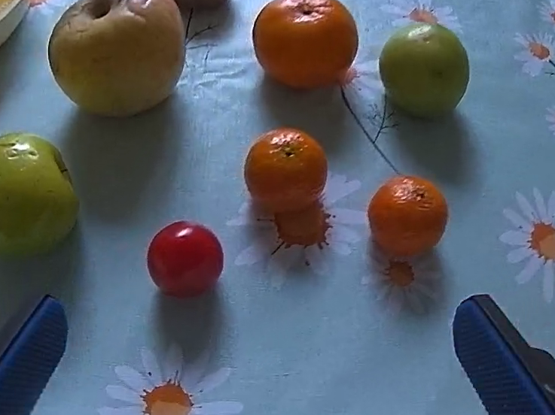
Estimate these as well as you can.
Spin the picture half a turn in its own plane. Which side of the cherry tomato at 184,258 is the green apple at 19,196 on then, left or right?
A) right
B) left

A)

Would cropping away the right half of this picture keep the cherry tomato at 184,258 in view?
A) yes
B) no

A)

Moving the center of a region of interest from the green apple at 19,196 over to the large yellow apple at 117,48, is the horizontal move to the right or left?
A) right
B) left

A)

Starting a slow downward pan at the top of the picture, which would a viewer see before the other: the large yellow apple at 117,48 or the cherry tomato at 184,258?
A) the large yellow apple
B) the cherry tomato

A)

